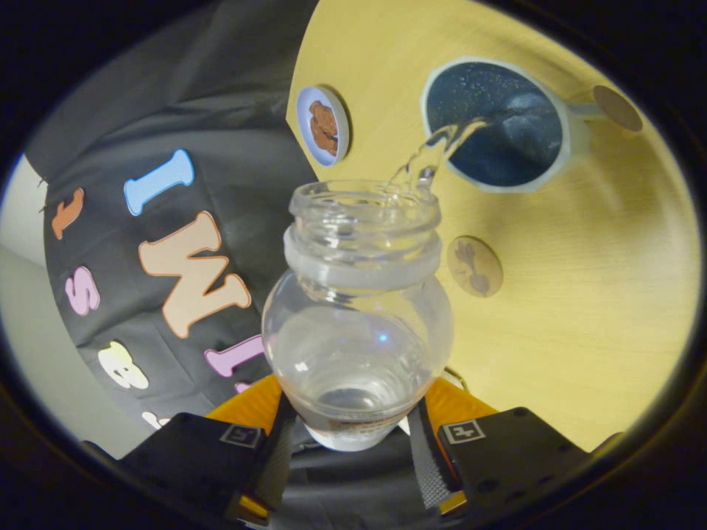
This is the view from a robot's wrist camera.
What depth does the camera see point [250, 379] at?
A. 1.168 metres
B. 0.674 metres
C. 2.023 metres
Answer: B. 0.674 metres
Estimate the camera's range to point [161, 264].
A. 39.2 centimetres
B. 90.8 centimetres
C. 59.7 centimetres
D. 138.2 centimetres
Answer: C. 59.7 centimetres
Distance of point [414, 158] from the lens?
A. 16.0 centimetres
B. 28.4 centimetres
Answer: B. 28.4 centimetres
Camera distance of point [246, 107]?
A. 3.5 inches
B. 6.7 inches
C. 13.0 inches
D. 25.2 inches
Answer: D. 25.2 inches
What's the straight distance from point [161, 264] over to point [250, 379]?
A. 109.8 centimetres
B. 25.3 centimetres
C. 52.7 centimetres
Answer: C. 52.7 centimetres
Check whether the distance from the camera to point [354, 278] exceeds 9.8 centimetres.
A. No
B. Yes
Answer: A. No
